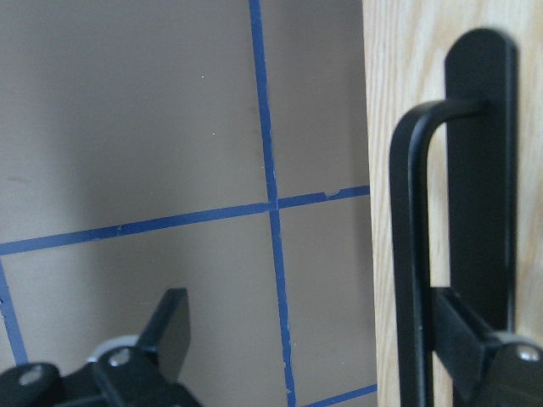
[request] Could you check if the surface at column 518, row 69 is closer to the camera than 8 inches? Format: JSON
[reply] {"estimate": true}
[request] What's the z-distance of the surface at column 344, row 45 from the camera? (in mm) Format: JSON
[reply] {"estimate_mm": 367}
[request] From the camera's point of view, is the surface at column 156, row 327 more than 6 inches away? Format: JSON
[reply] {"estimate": false}
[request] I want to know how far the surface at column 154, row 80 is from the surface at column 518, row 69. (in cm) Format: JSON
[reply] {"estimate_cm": 27.0}
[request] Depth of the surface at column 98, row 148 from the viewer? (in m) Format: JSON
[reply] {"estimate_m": 0.327}
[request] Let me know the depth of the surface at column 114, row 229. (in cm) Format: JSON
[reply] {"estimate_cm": 34.4}
